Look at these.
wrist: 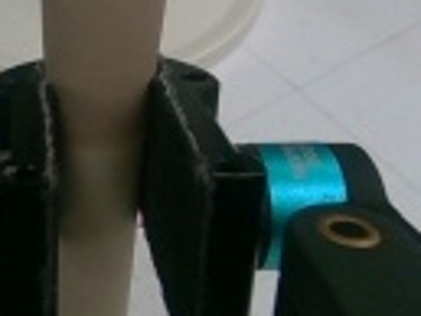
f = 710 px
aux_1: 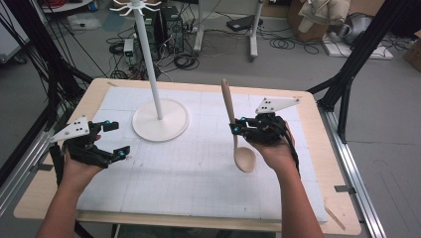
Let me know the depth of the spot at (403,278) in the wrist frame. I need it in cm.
The spot at (403,278) in the wrist frame appears at a camera distance of 6.8 cm.
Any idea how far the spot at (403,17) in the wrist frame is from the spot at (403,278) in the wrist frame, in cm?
A straight line from the spot at (403,17) in the wrist frame to the spot at (403,278) in the wrist frame would be 38.9 cm long.
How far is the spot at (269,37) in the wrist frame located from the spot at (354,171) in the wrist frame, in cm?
Taking depth into account, the spot at (269,37) in the wrist frame and the spot at (354,171) in the wrist frame are 33.3 cm apart.
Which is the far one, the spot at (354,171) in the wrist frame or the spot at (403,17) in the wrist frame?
From the camera's viewpoint, the farther of the spot at (354,171) in the wrist frame and the spot at (403,17) in the wrist frame is the spot at (403,17) in the wrist frame.
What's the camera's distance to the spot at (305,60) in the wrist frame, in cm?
The camera sees the spot at (305,60) in the wrist frame at a depth of 40.4 cm.
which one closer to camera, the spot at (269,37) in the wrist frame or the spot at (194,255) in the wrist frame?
Measured from the camera, the closer of the spot at (269,37) in the wrist frame and the spot at (194,255) in the wrist frame is the spot at (194,255) in the wrist frame.
